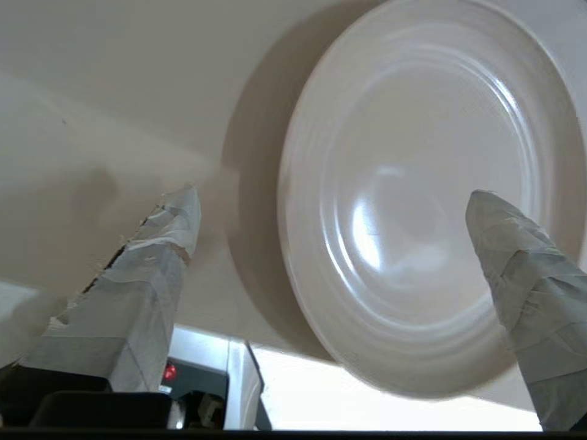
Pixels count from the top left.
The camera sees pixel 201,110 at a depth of 16.7 cm.
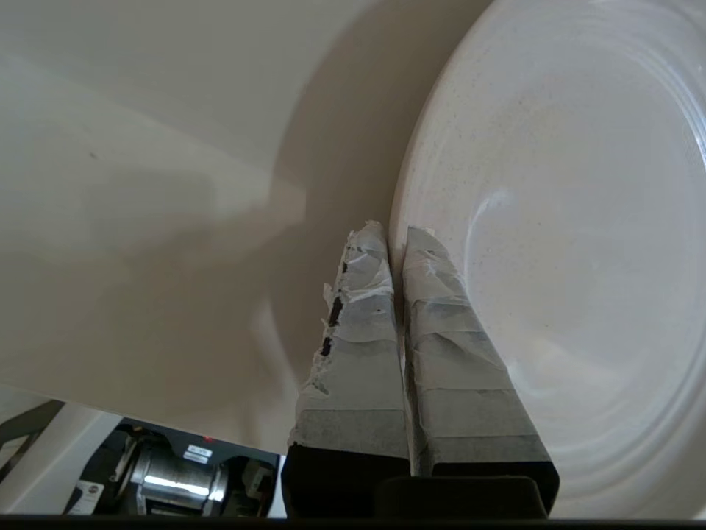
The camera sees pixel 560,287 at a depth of 18.5 cm.
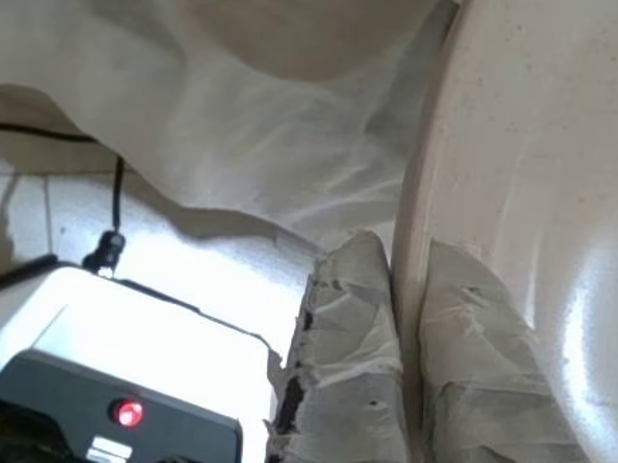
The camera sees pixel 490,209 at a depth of 14.7 cm.
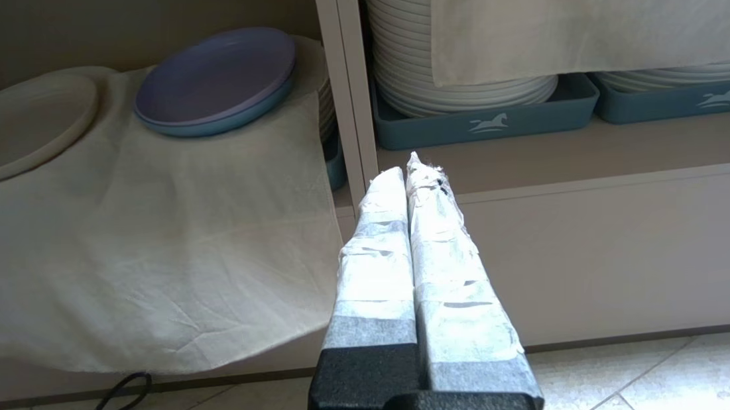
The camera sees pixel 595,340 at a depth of 66.5 cm.
